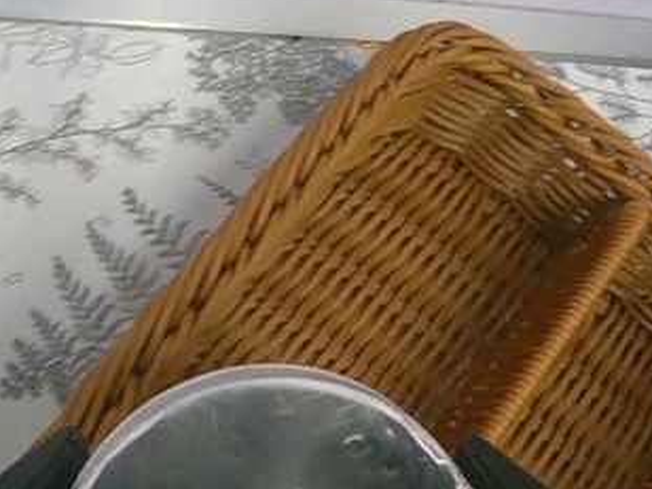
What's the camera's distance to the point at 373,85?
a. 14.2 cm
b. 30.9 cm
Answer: b
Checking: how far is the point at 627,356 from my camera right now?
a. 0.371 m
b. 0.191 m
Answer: a
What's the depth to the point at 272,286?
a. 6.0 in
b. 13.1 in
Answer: b
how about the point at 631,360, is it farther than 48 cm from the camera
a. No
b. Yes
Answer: a
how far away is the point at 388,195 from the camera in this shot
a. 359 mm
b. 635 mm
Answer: a
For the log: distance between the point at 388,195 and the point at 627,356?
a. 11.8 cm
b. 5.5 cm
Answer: a
